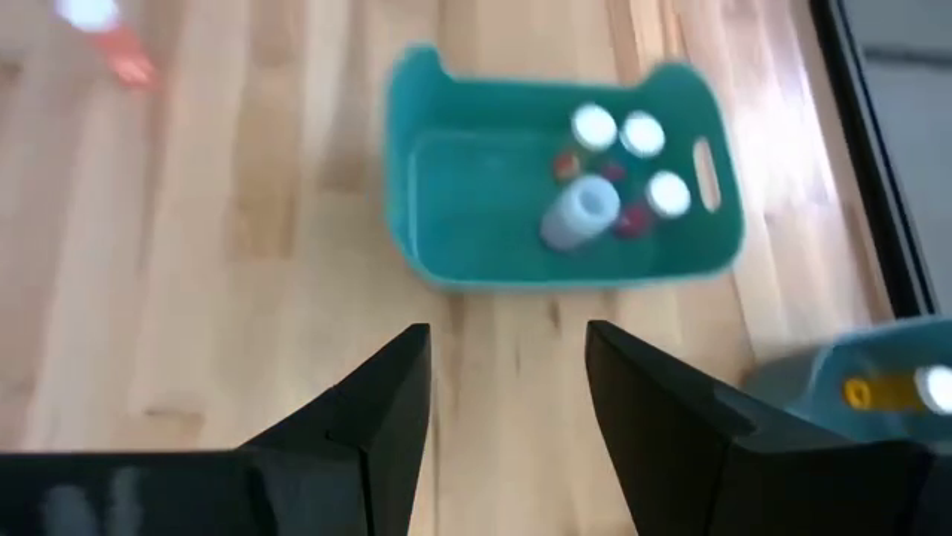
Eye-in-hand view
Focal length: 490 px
Operator: Tell me if the small bottle at (580, 216) is wider than 0.6 in.
Robot: yes
Operator: Quick one: depth of the teal bin at (478, 131), in inches? No need to be exact.
Robot: 14
